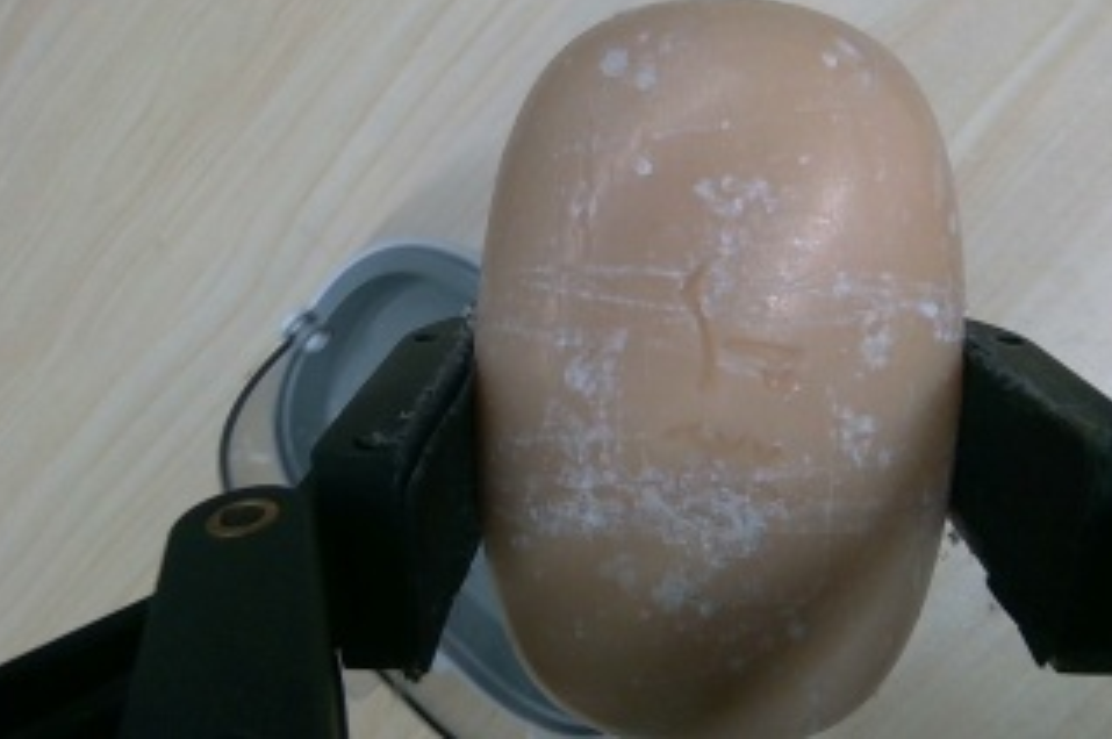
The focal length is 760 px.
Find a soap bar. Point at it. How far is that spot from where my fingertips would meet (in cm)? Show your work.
Where the fingertips would meet: pixel (706, 371), depth ≈ 11.4 cm
Soap bar: pixel (719, 322), depth ≈ 7.4 cm
Ahead = object depth - fingertip depth = 7.4 - 11.4 = -4.0 cm
Right of the fingertips ≈ -0.2 cm
Down from the fingertips ≈ -0.7 cm
Total distance = √(ahead² + right² + down²) = √((-4.0)² + (-0.2)² + (-0.7)²) = 4.1 cm
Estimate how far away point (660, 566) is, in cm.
7.6
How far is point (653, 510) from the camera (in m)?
0.076
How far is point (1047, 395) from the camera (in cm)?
7.5
